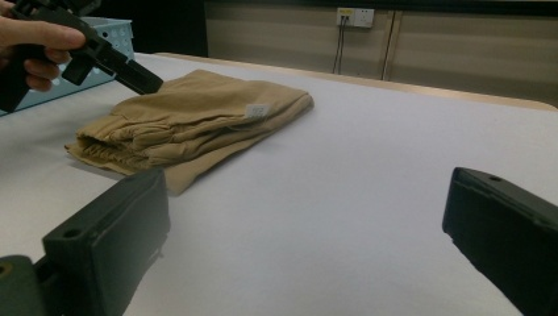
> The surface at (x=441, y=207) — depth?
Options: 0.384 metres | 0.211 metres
0.211 metres
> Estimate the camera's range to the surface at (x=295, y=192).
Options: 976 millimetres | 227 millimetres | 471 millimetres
227 millimetres
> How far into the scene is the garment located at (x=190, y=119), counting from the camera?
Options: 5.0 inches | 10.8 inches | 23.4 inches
10.8 inches
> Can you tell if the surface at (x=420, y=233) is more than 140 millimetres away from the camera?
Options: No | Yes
Yes
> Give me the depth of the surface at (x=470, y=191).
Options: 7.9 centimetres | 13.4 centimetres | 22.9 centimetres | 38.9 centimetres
7.9 centimetres
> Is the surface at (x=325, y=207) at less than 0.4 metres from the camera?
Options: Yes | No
Yes
